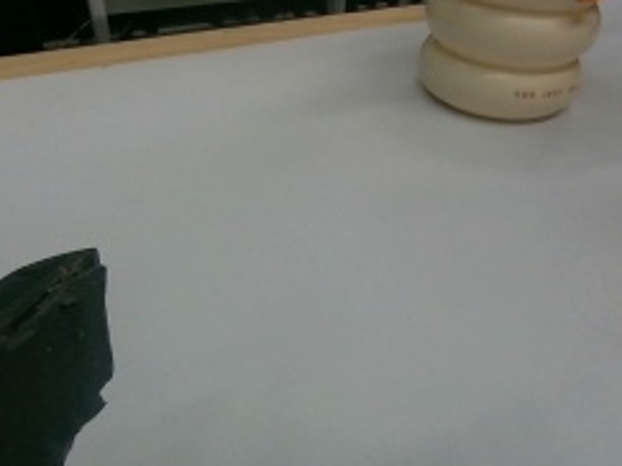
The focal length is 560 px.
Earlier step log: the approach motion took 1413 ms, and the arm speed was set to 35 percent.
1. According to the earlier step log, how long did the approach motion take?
1413 ms
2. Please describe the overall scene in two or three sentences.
The photo shows a plain, pale grey or white work surface with a light wooden edge along the back and a dark area beyond it. A cream-coloured object made of stacked, rounded rings stands near the upper right, with small lettering on its lowest ring. A dark, worn-looking piece, possibly part of the gripper, enters the view at the lower left.
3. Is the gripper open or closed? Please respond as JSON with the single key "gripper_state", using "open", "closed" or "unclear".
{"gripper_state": "unclear"}
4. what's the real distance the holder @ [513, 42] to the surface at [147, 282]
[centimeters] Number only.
23.1
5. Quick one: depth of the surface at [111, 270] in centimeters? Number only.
22.5
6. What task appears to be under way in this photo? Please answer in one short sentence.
The task cannot be determined with certainty, as the view shows only a mostly empty work surface with nothing being visibly handled.
